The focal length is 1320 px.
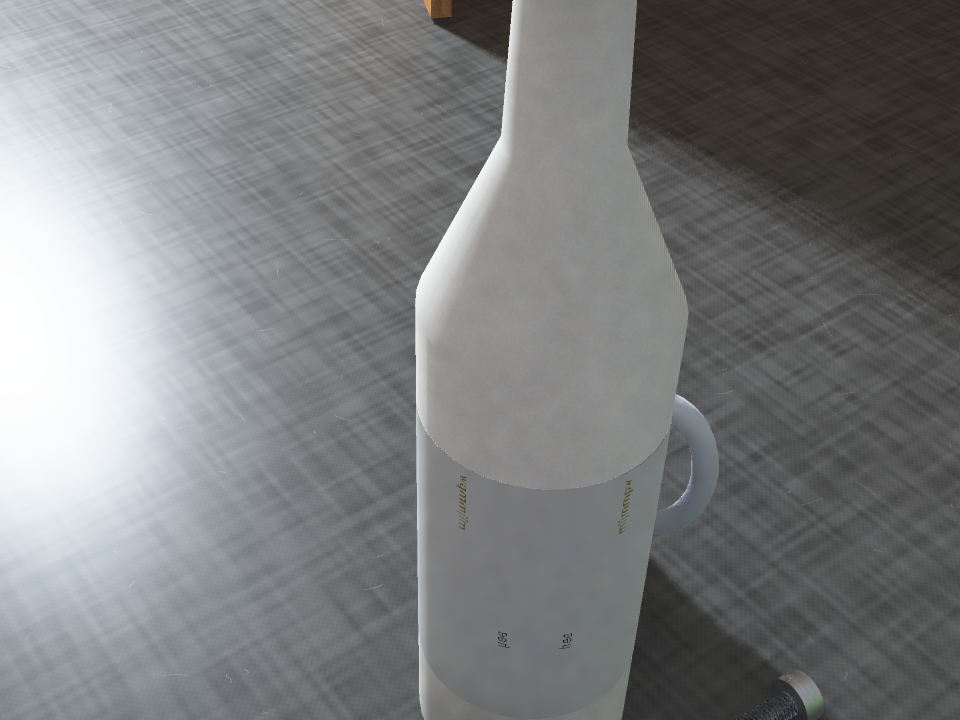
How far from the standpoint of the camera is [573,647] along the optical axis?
0.412m

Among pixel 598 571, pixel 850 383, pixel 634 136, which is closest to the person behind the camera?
pixel 598 571

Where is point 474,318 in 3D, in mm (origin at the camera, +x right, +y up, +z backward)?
(-1, 11, -340)

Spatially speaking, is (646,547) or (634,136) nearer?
(646,547)

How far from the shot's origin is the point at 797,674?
47.6 centimetres

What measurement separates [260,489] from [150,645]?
88 millimetres

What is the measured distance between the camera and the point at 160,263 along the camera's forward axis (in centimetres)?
68.1

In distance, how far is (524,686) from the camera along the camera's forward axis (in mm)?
422

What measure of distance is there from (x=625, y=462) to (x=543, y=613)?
0.062 m

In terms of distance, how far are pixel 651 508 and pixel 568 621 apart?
0.043 metres

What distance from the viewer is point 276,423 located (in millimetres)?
594

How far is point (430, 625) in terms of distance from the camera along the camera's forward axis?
0.433 metres

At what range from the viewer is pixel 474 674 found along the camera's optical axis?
1.398 feet

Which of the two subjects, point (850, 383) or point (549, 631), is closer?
point (549, 631)

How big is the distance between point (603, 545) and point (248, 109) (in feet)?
1.626

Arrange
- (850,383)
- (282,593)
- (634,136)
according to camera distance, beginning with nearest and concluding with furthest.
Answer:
(282,593), (850,383), (634,136)

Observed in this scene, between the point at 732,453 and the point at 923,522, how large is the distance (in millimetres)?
85

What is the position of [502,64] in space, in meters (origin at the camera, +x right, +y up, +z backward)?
(0.014, 0.191, -0.848)

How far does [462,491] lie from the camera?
0.374 meters

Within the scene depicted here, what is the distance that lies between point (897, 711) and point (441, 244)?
26.4cm

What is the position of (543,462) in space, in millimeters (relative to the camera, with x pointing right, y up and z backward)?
(17, -28, -355)

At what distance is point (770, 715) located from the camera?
46.9 cm

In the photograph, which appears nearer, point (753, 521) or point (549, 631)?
point (549, 631)
